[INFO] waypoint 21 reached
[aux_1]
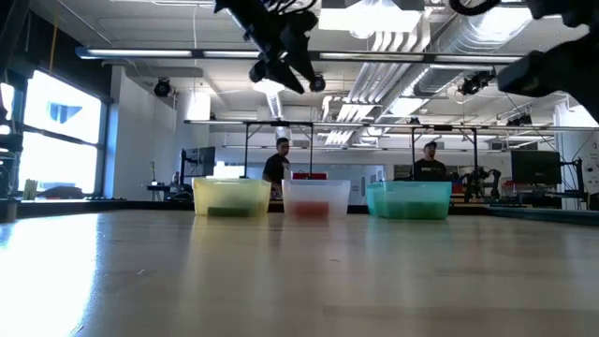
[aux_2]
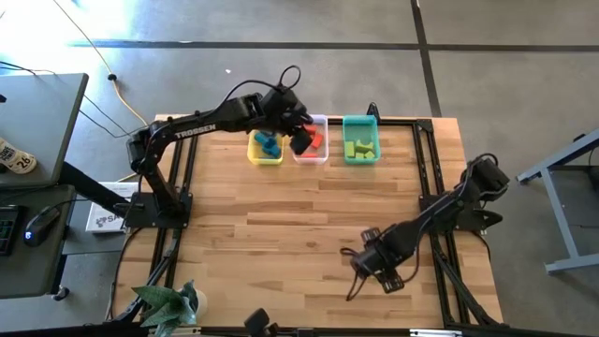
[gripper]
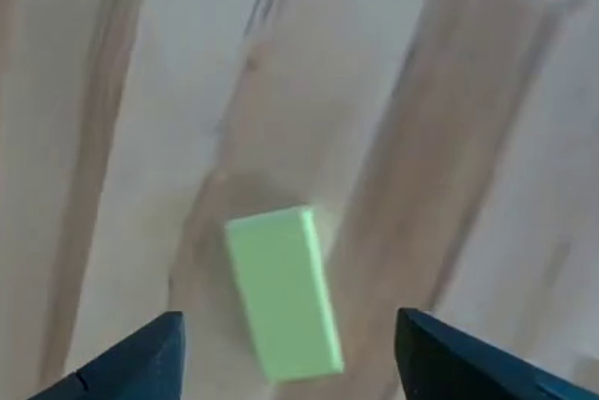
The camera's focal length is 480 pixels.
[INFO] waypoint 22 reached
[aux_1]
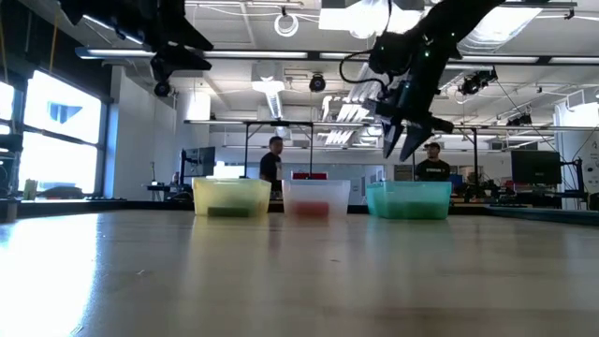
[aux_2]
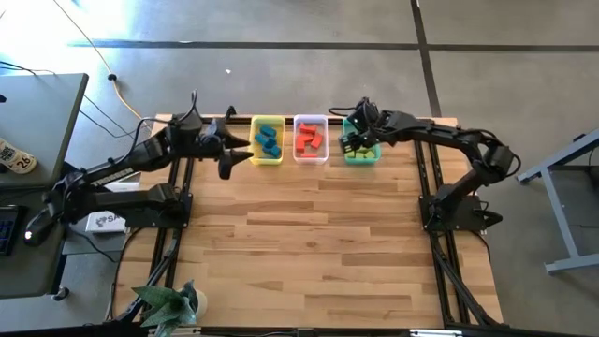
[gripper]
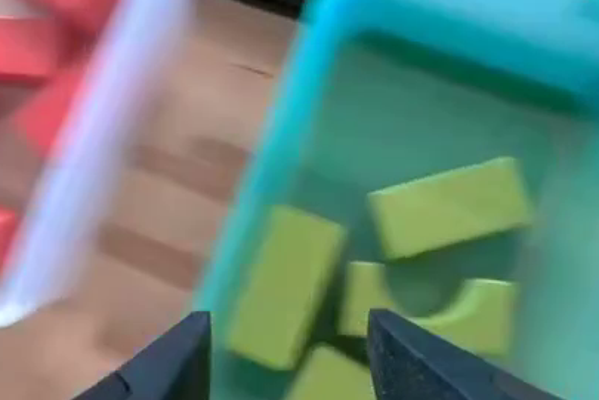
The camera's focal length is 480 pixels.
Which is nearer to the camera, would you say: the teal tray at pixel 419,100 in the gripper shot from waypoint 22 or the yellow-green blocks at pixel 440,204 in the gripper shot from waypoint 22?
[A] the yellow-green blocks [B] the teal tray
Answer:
A
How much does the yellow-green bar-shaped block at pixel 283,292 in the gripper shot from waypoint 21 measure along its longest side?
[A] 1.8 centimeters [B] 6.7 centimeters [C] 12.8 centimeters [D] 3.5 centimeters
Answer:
B
